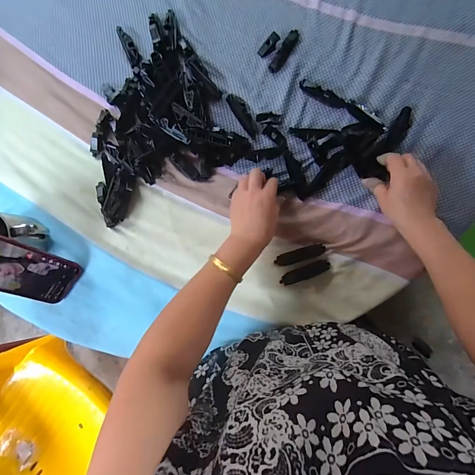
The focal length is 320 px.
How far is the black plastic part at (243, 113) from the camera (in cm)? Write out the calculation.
Edges: (229, 93), (255, 138)
Physical size ≈ 8.6 cm
Size in pixels = √((255 − 229)² + (138 − 93)²) = 52 px
Distance from the camera = focal length × physical size / size in pixels = 320 × 8.6 / 52 = 52.9 cm
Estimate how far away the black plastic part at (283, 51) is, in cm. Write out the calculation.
Edges: (297, 30), (270, 72)
Physical size ≈ 8.2 cm
Size in pixels = √((297 − 270)² + (72 − 30)²) = 50 px
Distance from the camera = focal length × physical size / size in pixels = 320 × 8.2 / 50 = 52.5 cm
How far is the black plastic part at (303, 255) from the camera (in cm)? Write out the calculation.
Edges: (273, 262), (325, 247)
Physical size ≈ 8.6 cm
Size in pixels = √((325 − 273)² + (262 − 247)²) = 54 px
Distance from the camera = focal length × physical size / size in pixels = 320 × 8.6 / 54 = 51.0 cm
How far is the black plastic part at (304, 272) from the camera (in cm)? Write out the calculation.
Edges: (279, 282), (329, 263)
Physical size ≈ 8.6 cm
Size in pixels = √((329 − 279)² + (282 − 263)²) = 53 px
Distance from the camera = focal length × physical size / size in pixels = 320 × 8.6 / 53 = 51.9 cm
